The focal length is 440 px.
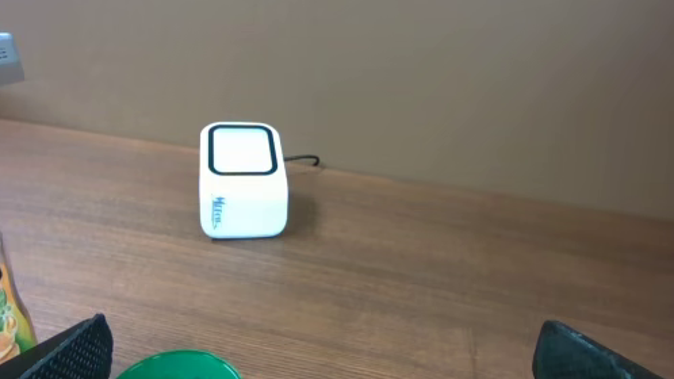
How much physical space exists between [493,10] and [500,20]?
1.5cm

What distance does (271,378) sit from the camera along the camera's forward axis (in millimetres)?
308

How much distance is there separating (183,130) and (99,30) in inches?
7.08

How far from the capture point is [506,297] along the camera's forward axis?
419mm

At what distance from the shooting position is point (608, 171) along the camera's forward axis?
0.586 m

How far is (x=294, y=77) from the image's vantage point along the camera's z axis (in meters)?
0.594

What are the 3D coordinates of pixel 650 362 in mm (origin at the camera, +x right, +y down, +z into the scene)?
(253, 140, 363)

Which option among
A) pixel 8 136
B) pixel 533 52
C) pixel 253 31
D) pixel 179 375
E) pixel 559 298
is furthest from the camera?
pixel 8 136

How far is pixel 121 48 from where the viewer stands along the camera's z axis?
24.08 inches

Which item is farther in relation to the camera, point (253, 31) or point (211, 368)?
point (253, 31)

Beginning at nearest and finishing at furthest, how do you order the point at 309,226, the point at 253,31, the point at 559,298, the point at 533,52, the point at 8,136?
the point at 559,298 → the point at 309,226 → the point at 533,52 → the point at 253,31 → the point at 8,136

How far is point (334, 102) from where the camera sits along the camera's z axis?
0.600 m

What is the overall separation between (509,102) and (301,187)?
11.41 inches

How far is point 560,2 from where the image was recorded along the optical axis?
0.506 meters

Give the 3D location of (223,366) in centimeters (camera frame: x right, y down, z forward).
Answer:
(-5.5, 8.5, 21.2)

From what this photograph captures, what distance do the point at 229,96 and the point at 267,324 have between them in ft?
1.220

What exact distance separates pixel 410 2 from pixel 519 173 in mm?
271

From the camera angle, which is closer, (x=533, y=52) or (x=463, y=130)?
(x=533, y=52)

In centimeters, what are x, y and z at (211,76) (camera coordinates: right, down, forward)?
(-17.7, -16.0, 61.1)

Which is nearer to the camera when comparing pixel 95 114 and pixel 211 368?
pixel 211 368

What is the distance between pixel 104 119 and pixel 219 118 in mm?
192

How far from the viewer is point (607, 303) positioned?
1.398ft

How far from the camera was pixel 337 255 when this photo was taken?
1.478 feet
